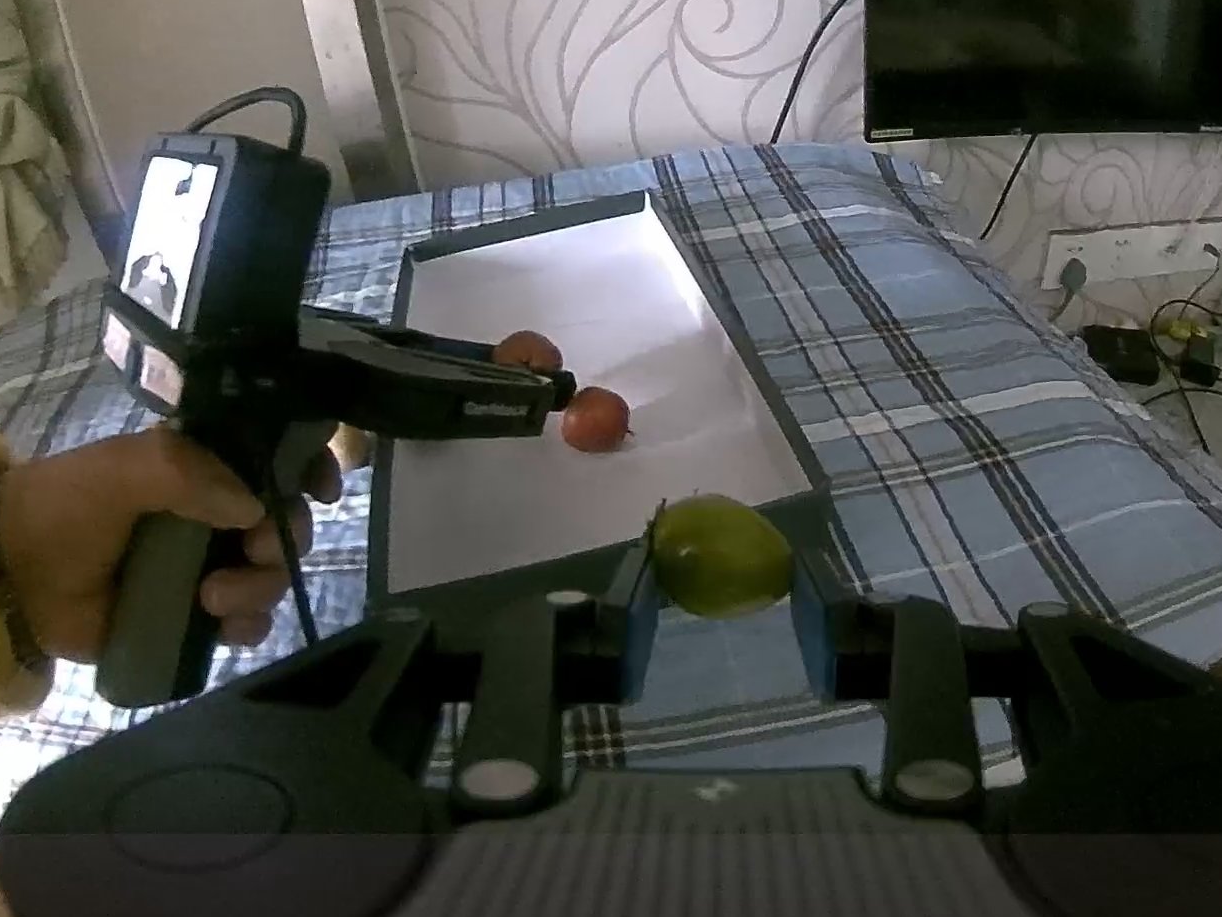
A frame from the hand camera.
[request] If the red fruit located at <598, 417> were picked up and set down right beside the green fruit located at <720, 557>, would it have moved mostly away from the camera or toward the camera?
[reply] Toward the camera
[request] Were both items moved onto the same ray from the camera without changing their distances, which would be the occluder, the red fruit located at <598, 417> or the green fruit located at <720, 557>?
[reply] The green fruit
